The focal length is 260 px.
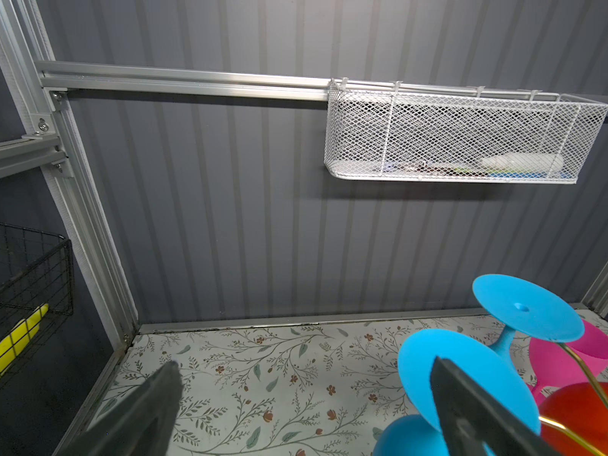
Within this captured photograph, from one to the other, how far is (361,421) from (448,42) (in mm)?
595

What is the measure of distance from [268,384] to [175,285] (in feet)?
0.929

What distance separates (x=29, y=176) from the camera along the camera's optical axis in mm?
376

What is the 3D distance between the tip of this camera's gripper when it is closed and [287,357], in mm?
467

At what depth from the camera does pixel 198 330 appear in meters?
0.569

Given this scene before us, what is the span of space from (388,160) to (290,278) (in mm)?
341

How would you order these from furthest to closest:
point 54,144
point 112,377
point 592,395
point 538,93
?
1. point 112,377
2. point 538,93
3. point 54,144
4. point 592,395

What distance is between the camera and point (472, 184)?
524mm

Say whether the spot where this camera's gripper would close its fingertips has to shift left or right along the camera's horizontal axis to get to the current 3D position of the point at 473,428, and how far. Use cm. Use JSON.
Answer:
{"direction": "right", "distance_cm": 4.8}

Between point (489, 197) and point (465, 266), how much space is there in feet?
0.550

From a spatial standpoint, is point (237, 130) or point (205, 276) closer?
point (237, 130)

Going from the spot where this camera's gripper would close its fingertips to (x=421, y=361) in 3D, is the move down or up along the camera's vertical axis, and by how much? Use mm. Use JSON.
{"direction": "down", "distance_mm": 33}

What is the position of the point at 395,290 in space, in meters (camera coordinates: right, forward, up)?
(0.228, 0.631, -0.145)

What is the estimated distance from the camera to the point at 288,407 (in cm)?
43.5

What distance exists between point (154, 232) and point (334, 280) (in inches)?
15.54

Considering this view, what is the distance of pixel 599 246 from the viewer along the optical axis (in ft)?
2.051

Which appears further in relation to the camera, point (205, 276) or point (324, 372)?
point (205, 276)

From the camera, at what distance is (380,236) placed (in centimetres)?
56.0

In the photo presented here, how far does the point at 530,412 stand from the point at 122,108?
569 millimetres

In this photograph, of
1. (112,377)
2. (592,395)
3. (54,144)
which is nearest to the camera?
(592,395)

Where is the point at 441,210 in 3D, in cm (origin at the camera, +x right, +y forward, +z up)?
(29.5, 54.3, 3.5)

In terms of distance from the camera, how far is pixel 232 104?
422 millimetres

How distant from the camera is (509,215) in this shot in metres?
0.562

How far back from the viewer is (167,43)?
38.2 cm

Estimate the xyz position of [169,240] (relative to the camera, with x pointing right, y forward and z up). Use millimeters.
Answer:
(-272, 520, -24)

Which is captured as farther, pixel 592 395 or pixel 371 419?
pixel 371 419

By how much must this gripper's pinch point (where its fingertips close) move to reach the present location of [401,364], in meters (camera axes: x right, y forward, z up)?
(0.065, 0.074, -0.033)
